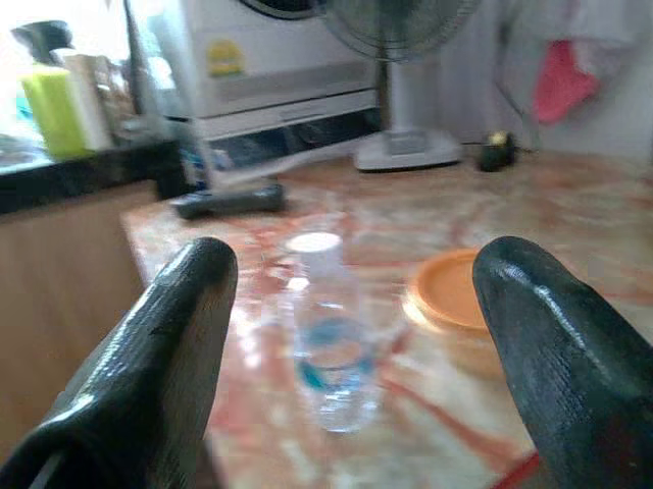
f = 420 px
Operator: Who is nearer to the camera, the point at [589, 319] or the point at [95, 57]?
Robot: The point at [589, 319].
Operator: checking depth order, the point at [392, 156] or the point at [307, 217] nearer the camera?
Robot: The point at [307, 217].
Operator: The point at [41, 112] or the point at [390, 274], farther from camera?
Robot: The point at [41, 112].
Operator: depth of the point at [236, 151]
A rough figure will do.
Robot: 111 centimetres.
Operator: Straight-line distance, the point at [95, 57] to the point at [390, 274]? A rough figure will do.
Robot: 104 centimetres.
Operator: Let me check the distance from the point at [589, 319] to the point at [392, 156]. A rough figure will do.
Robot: 83 centimetres.
